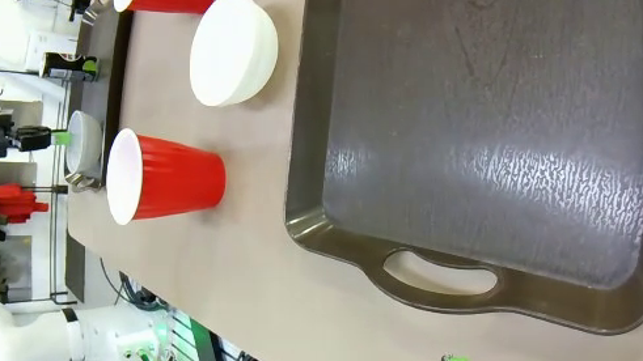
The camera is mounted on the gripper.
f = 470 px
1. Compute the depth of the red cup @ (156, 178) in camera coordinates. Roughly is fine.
Approximately 17 inches.
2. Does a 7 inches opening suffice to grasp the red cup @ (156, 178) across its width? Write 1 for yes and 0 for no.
1
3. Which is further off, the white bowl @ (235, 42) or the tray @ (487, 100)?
That would be the white bowl.
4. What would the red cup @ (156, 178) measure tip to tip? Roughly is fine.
around 5 inches
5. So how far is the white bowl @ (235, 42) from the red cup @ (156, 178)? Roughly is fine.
The distance is about 6 inches.
